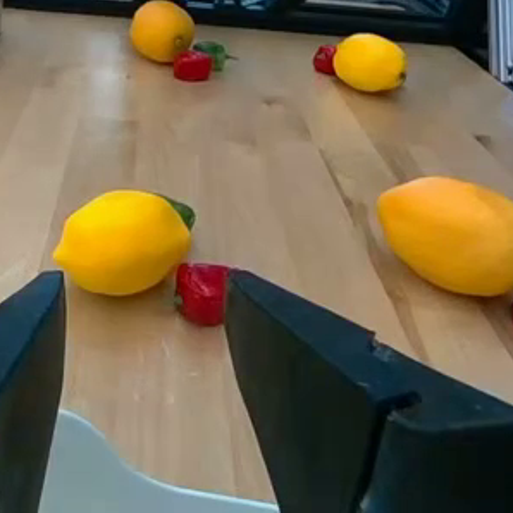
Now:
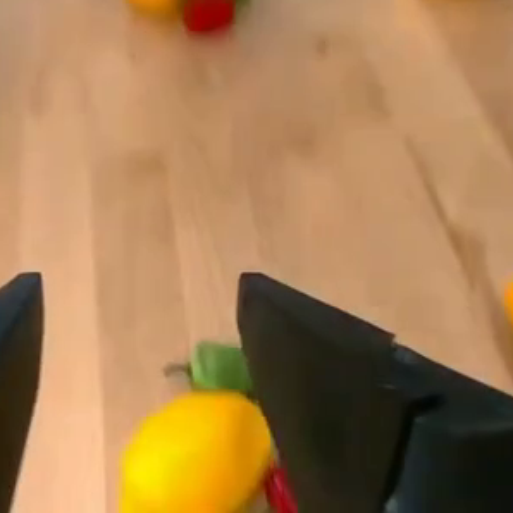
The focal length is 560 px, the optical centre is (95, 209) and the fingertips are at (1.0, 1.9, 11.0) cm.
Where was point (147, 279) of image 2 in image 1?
[107, 178]
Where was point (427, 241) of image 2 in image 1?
[328, 200]
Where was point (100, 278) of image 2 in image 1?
[69, 169]
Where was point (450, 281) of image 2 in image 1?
[341, 219]
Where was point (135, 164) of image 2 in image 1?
[114, 123]
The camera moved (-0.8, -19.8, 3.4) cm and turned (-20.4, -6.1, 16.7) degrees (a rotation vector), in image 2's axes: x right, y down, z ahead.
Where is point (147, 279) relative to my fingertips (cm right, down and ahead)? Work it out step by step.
In image 1: (107, 178)
Lens distortion: small
With the camera's turn undone = (107, 178) rotated by (20.4, 6.1, -16.7) degrees = (129, -45)
Parallax in y = -45 - 279 = -324 px
Pixels from centre = -45 - 209 = -254 px
Depth = (focal length * move down - pixels from centre * move ahead) / parallax = (560 * (-19.8) - (-254) * 3.4) / (-324) = (-11088 - (-863.6)) / (-324) = -10224.4 / (-324) = 31.6 cm
Right of the camera = (x - centre x) * depth / focal length = (147 - 95) * 31.6 / 560 = 2.9 cm
Down from the camera = (y - centre y) * depth / focal length = (279 - 209) * 31.6 / 560 = 4.0 cm
From the fingertips = (right, down, depth) - fingertips = (2.9, 4.0, 31.6) - (1.0, 1.9, 11.0) = (1.9, 2.1, 20.6) cm
Between the fingers? no
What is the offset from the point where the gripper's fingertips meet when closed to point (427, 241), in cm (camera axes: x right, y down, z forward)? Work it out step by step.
In image 1: (328, 200)
Lens distortion: small
With the camera's turn undone = (328, 200) rotated by (20.4, 6.1, -16.7) degrees = (383, -104)
Parallax in y = -104 - 241 = -345 px
Pixels from centre = -104 - 209 = -313 px
Depth = (focal length * move down - pixels from centre * move ahead) / parallax = (560 * (-19.8) - (-313) * 3.4) / (-345) = (-11088 - (-1064.2)) / (-345) = -10023.8 / (-345) = 29.1 cm
Right of the camera ~ 17.5 cm
Down from the camera ~ 1.7 cm
From the fingertips = (right, down, depth) - fingertips = (17.5, 1.7, 29.1) - (1.0, 1.9, 11.0) = (16.5, -0.2, 18.1) cm
Between the fingers? no
